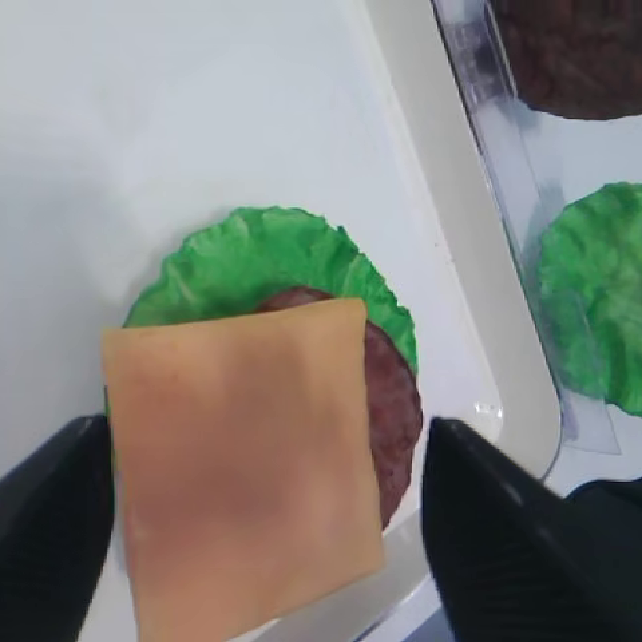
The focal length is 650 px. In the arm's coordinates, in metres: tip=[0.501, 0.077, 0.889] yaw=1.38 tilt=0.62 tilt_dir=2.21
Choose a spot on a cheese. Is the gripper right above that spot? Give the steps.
Cheese: at (244, 462)
Going straight down, the gripper lands at: (193, 419)
Offset right in the image ≈ 0.013 m
Offset up in the image ≈ -0.012 m
Image right, in the arm's axes = (cos(yaw), sin(yaw)) = (cos(1.38), sin(1.38)) = (0.190, 0.982)
Image up, in the arm's axes = (-sin(yaw), cos(yaw)) = (-0.982, 0.190)
Move = offset right * image right + offset up * image up = 0.013 * (0.190, 0.982) + (-0.012) * (-0.982, 0.190) = (0.014, 0.010) m
New position = tip + move = (0.501, 0.077) + (0.014, 0.010) = (0.515, 0.087) m
Length of the move = sqrt(0.014^2 + 0.010^2) = 0.017 m
Lined up (within 0.02 m)? 0.017 < 0.02, so yes
